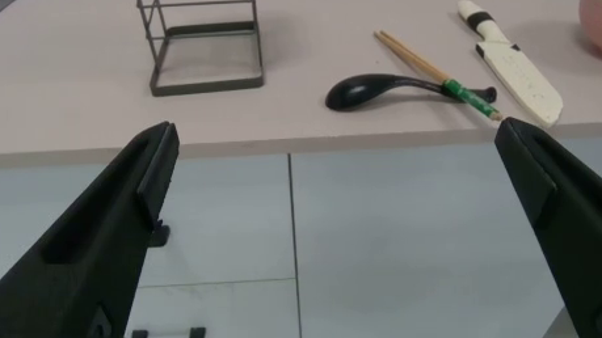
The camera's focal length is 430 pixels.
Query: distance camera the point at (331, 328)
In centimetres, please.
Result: around 62.1 centimetres
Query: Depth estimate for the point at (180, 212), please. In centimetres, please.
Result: around 45.0 centimetres
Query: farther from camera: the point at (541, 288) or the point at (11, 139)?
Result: the point at (541, 288)
